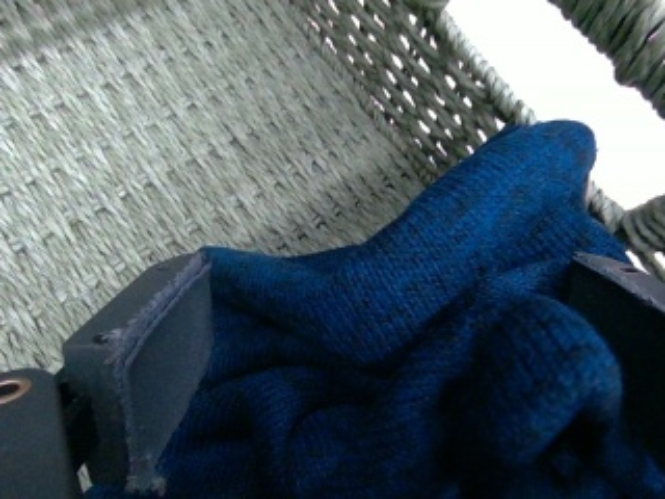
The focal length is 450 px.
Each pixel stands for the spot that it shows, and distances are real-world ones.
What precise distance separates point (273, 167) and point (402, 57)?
7.0 cm

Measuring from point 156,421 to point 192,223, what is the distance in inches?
4.88

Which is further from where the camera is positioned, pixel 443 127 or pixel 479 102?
pixel 443 127

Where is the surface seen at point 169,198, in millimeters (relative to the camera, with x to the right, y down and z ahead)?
(-68, -21, 190)

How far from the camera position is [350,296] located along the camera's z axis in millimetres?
87

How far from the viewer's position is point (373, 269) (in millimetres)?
87

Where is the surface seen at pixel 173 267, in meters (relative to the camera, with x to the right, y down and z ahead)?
(-0.030, 0.003, 0.087)

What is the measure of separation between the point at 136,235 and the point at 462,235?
5.60 inches

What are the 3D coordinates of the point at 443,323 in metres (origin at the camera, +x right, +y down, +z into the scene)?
(0.021, 0.014, 0.085)

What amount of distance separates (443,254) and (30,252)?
166 millimetres

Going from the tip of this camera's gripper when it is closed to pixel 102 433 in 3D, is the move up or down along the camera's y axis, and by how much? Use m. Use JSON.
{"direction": "down", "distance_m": 0.019}

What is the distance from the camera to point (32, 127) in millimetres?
195

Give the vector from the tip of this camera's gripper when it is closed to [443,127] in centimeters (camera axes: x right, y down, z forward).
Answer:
(3.0, -5.5, 6.1)

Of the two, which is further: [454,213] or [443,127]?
[443,127]

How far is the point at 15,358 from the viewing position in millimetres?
165

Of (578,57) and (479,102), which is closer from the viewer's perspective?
(479,102)

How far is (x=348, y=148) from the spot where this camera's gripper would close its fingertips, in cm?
10.6

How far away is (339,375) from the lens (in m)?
0.093

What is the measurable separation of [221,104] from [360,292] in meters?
0.151

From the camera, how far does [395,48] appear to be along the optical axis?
0.174 meters

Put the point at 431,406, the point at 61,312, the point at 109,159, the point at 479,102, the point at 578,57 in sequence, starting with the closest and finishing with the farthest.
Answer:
1. the point at 431,406
2. the point at 479,102
3. the point at 61,312
4. the point at 109,159
5. the point at 578,57

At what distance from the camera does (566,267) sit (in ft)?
0.297

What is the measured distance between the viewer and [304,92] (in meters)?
0.212

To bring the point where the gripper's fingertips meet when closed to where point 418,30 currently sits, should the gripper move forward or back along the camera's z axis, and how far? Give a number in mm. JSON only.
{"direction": "forward", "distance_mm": 45}

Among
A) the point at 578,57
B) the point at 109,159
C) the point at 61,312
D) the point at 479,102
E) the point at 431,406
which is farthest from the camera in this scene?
the point at 578,57

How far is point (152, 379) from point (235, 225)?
12.1 cm

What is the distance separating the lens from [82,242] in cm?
18.1
